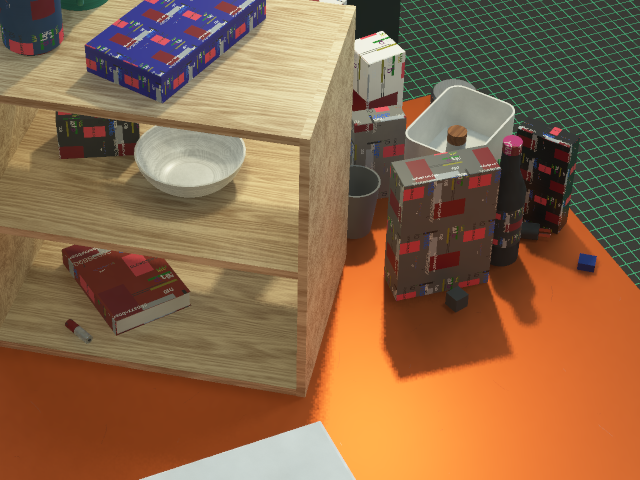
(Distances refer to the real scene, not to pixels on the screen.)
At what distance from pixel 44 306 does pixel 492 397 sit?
0.696 meters

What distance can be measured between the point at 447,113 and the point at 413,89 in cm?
156.0

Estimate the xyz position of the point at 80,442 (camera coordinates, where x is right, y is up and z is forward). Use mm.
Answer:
(-340, -288, 2362)

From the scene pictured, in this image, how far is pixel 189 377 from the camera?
2459 mm

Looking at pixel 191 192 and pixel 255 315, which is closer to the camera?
pixel 191 192

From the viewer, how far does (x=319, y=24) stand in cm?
231.0

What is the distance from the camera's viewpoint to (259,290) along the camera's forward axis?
2.584m

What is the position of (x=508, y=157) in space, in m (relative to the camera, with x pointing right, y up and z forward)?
(0.287, 0.126, 2.528)

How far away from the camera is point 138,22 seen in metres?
2.227

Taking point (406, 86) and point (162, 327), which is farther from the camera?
point (406, 86)

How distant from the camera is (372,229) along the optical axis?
2717 mm

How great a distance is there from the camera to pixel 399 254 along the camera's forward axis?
252.5cm

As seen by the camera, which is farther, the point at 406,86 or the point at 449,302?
the point at 406,86

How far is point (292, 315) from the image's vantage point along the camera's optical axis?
2.544 m

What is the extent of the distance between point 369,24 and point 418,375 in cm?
96.5

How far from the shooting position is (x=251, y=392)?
244.0 cm

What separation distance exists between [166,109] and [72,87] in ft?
0.441
